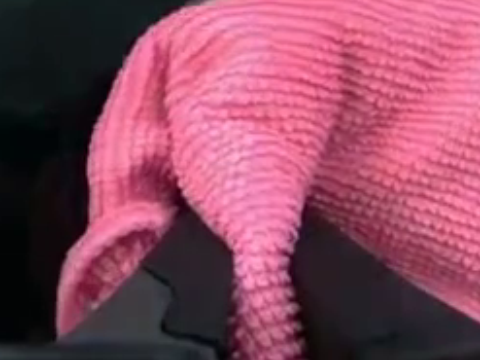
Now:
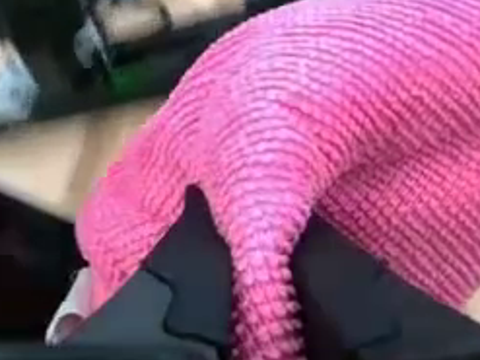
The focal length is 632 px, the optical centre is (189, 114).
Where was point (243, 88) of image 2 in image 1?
moved
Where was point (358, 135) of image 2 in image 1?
moved
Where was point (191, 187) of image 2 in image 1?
moved
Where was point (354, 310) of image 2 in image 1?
on the gripper
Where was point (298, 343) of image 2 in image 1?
on the gripper
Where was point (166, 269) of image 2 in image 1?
on the gripper
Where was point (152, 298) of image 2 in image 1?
on the gripper
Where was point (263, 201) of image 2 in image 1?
moved
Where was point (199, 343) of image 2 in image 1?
on the gripper
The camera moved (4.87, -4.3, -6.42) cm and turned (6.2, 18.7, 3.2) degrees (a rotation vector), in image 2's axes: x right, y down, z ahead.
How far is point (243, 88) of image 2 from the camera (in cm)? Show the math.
In image 1: it moved, so can't triangulate
Depth ≈ 9.6 cm
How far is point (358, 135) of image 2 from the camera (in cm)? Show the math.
In image 1: it moved, so can't triangulate
Depth ≈ 9.6 cm
